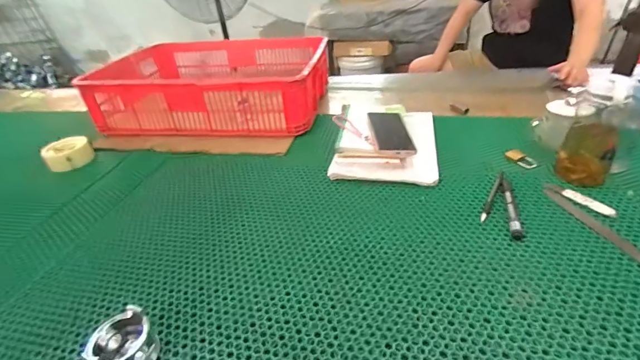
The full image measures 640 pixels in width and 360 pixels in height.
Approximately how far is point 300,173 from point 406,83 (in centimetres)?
66.9

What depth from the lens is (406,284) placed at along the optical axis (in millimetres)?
462

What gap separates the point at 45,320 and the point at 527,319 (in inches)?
24.08

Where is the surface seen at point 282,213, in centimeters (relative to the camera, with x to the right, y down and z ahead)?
(-6.6, 5.9, 61.5)

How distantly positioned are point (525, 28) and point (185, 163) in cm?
120.7

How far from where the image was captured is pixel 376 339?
40.2 centimetres

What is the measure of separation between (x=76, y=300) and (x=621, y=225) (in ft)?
2.63

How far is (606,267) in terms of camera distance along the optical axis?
458mm

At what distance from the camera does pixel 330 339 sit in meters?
0.41

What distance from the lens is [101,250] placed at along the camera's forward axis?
56.2 centimetres

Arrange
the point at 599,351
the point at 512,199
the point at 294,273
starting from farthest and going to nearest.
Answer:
the point at 512,199, the point at 294,273, the point at 599,351

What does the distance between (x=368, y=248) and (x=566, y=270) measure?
263 millimetres

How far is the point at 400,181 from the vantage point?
2.151 feet

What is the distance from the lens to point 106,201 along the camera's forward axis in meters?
0.69

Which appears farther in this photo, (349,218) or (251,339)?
(349,218)

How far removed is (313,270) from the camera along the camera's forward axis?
49.5cm

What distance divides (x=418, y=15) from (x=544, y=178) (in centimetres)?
174.3

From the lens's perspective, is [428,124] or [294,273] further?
[428,124]

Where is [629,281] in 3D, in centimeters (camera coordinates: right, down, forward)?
(39.3, 12.9, 43.9)

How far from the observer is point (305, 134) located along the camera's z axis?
2.782 ft

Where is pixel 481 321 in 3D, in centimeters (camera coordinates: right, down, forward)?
(19.2, 16.7, 40.9)

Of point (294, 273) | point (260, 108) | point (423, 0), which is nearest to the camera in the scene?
point (294, 273)

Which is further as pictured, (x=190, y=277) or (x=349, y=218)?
(x=349, y=218)
